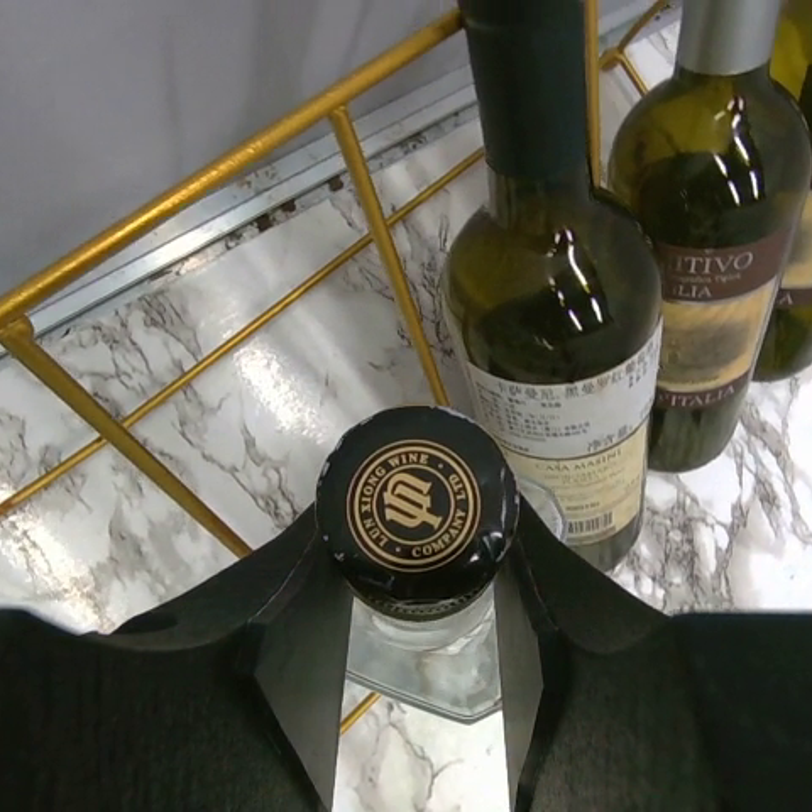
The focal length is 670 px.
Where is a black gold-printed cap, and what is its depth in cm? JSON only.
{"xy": [418, 491], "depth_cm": 10.6}
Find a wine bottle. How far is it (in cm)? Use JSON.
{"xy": [554, 278], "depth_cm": 19.3}
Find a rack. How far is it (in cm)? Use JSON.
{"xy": [4, 322], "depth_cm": 12.7}
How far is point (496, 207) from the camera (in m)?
0.191
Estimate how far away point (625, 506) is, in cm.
29.0
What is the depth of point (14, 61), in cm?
18.3
